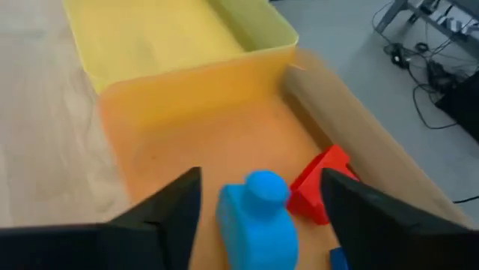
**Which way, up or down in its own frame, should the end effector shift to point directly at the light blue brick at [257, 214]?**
Down.

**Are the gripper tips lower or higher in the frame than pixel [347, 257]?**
Higher.

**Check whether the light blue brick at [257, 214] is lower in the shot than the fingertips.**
Yes.

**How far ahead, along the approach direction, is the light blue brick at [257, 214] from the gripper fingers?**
2.8 centimeters.

